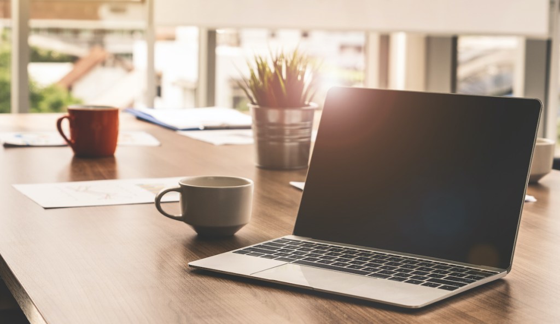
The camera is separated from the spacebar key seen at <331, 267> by 111.3 centimeters.
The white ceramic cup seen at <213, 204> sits 125.0 centimeters from the camera.
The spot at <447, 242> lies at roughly 115.2 centimeters from the camera.
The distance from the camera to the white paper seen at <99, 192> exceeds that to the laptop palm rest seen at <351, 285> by 46.9 centimeters.
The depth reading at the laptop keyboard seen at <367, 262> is 113.3 centimeters.
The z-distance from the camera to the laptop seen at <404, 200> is 121.0 centimeters.
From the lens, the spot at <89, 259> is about 116.0 centimeters away.
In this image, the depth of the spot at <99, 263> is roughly 114.6 centimeters.
